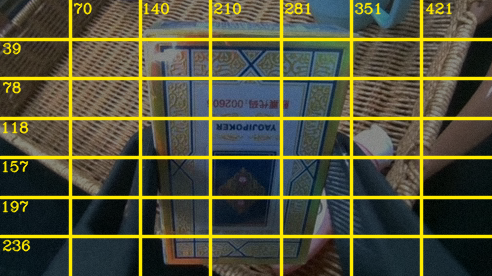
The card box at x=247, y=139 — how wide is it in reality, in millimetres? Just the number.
66
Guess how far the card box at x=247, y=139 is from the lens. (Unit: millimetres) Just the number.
115
